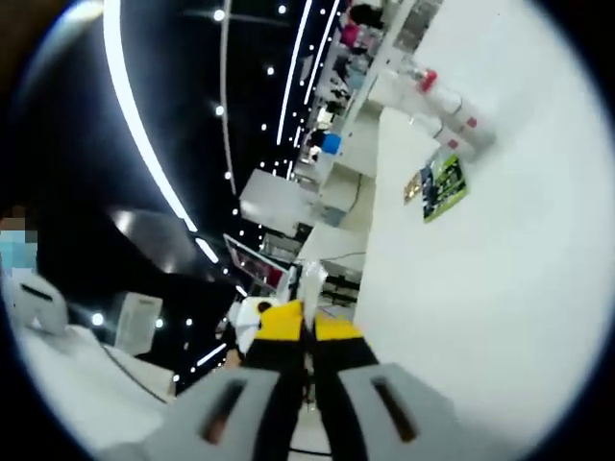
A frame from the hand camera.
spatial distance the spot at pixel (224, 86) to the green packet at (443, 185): 10 ft
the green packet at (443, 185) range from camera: 1 ft
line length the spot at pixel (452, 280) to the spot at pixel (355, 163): 9 ft
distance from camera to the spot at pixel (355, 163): 9 ft
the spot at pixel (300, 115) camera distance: 17 ft
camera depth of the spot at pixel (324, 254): 7 ft
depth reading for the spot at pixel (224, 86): 7 ft
